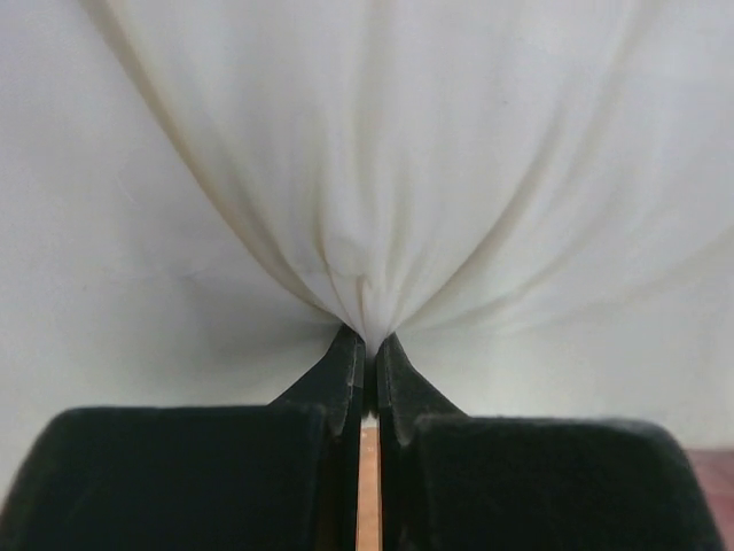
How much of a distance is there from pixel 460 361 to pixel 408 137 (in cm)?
8.3

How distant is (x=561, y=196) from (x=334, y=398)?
10.5cm

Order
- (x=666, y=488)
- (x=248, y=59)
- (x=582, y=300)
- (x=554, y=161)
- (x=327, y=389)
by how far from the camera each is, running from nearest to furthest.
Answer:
(x=666, y=488)
(x=327, y=389)
(x=248, y=59)
(x=554, y=161)
(x=582, y=300)

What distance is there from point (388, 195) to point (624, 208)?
0.083 meters

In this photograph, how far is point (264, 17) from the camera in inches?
4.15

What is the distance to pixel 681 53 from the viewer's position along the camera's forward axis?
136mm

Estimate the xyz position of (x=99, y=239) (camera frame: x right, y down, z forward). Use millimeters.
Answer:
(-73, -11, 118)

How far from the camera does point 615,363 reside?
7.03 inches

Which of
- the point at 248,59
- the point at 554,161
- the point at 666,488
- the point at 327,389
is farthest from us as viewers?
the point at 554,161

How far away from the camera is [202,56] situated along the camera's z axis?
0.106 meters

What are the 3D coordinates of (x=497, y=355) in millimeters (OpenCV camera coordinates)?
(46, 28, 168)

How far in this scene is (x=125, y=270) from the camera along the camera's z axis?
0.405 ft

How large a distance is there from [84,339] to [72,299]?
0.043 feet

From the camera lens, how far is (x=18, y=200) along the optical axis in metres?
0.112

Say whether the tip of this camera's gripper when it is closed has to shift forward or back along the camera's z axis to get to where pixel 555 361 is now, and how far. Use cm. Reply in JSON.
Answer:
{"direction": "forward", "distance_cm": 2.5}

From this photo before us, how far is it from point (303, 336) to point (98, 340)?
60 mm

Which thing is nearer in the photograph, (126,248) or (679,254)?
(126,248)

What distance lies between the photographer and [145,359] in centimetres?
13.7

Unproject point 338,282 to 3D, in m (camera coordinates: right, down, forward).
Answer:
(-0.011, 0.001, 0.136)

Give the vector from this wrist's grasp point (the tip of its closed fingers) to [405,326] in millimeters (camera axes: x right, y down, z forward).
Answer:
(12, -2, 5)

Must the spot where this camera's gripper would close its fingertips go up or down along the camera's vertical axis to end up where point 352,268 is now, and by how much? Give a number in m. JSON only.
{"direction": "up", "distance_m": 0.022}

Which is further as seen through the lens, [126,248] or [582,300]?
[582,300]

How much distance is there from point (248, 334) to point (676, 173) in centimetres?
15.1

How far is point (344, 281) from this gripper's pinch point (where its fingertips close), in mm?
24

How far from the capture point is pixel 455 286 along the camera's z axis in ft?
0.501

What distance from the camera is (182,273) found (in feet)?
0.421

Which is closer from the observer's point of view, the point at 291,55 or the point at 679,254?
the point at 291,55
